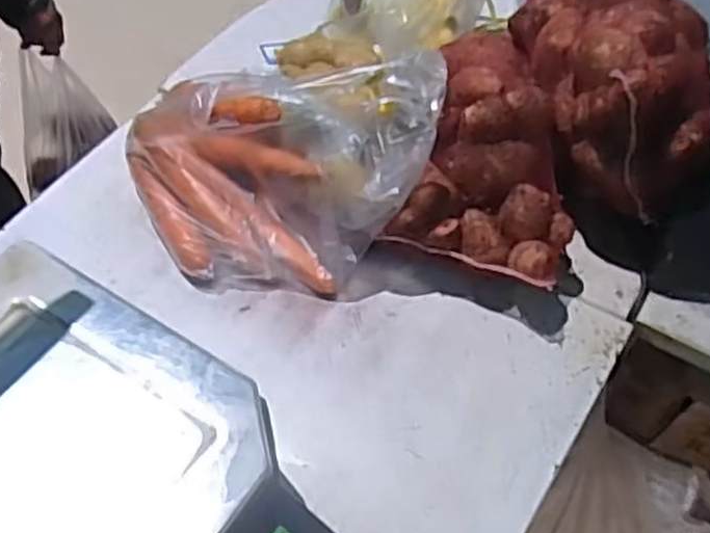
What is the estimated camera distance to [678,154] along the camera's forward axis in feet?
2.564

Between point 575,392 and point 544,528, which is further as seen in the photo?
point 544,528

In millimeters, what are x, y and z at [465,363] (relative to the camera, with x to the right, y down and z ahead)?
(107, 95, 775)

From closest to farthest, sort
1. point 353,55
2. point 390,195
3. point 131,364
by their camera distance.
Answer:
point 131,364 < point 390,195 < point 353,55

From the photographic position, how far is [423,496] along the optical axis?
69.3 centimetres

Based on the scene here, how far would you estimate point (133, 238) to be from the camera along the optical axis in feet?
2.785

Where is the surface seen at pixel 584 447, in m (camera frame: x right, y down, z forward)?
(0.275, 0.218, 0.953)

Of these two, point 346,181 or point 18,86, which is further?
point 18,86

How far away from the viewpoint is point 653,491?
1009 mm

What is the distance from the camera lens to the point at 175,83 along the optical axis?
38.09 inches

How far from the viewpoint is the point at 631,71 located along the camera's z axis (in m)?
0.712

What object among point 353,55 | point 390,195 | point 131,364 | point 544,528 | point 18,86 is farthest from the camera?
point 18,86

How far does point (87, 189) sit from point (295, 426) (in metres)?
0.391

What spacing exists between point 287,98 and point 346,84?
2.50 inches

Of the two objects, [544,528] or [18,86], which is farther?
[18,86]

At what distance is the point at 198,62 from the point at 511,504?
659 mm

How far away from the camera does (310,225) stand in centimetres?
81.4

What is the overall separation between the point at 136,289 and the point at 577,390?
0.451 meters

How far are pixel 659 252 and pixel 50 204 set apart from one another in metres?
0.657

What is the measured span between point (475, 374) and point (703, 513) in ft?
1.685

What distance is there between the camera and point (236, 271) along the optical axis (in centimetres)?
80.7

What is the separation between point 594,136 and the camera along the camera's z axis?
0.764 m

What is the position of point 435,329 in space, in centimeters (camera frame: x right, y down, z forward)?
(8.0, 6.4, 79.5)
